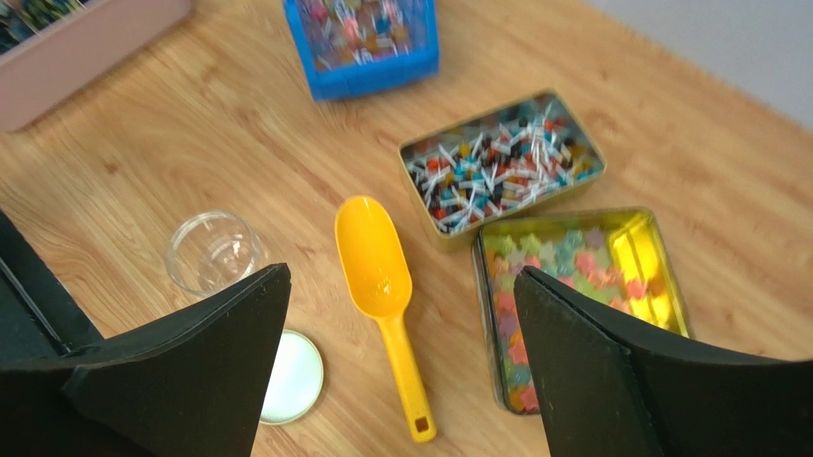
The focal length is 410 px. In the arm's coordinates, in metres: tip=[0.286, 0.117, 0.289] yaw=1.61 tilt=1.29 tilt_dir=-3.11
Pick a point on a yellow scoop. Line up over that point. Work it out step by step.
Yellow scoop: at (371, 254)
Going straight down, the gripper lands at: (398, 350)
Offset right in the picture ≈ -0.027 m
Offset up in the picture ≈ 0.086 m
Picture right, in the arm's axes = (cos(yaw), sin(yaw)) = (cos(1.61), sin(1.61)) = (-0.039, 0.999)
Picture up, in the arm's axes = (-sin(yaw), cos(yaw)) = (-0.999, -0.039)
Move = offset right × picture right + offset up × picture up = -0.027 × (-0.039, 0.999) + 0.086 × (-0.999, -0.039) = (-0.085, -0.030) m
New position = tip + move = (0.286, 0.117) + (-0.085, -0.030) = (0.201, 0.087) m
Length of the move = √((-0.085)² + (-0.030)²) = 0.090 m
Already lined up (within 0.02 m)? 0.090 ≥ 0.02, so no
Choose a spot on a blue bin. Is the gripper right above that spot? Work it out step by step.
Blue bin: at (345, 80)
Going straight down, the gripper lands at: (398, 350)
Offset right in the picture ≈ -0.060 m
Offset up in the picture ≈ 0.290 m
Picture right, in the arm's axes = (cos(yaw), sin(yaw)) = (cos(1.61), sin(1.61)) = (-0.039, 0.999)
Picture up, in the arm's axes = (-sin(yaw), cos(yaw)) = (-0.999, -0.039)
Move = offset right × picture right + offset up × picture up = -0.060 × (-0.039, 0.999) + 0.290 × (-0.999, -0.039) = (-0.287, -0.071) m
New position = tip + move = (0.286, 0.117) + (-0.287, -0.071) = (-0.001, 0.046) m
Length of the move = √((-0.287)² + (-0.071)²) = 0.296 m
Lined up (within 0.02 m)? 0.296 ≥ 0.02, so no
